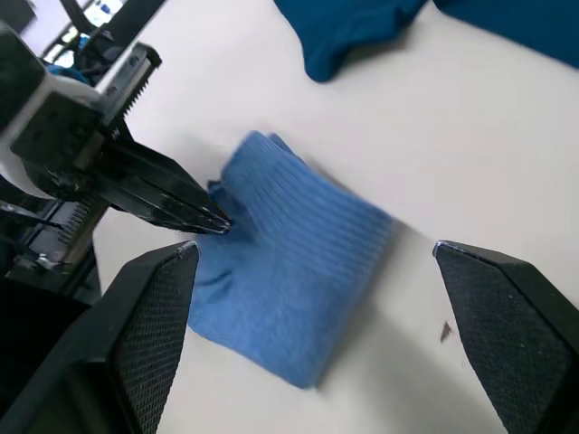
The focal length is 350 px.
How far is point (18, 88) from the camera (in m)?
0.141
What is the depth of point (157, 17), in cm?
51.1
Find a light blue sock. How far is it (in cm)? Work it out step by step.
Pixel: (280, 282)
Edges: (231, 347), (320, 176)
Apparent size = sqrt((320 - 231)**2 + (347 - 176)**2) = 193 px
True size ~ 8.8 cm
Distance = focal length * true size / apparent size = 350 * 8.8 / 193 = 16.0 cm
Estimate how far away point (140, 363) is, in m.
0.063
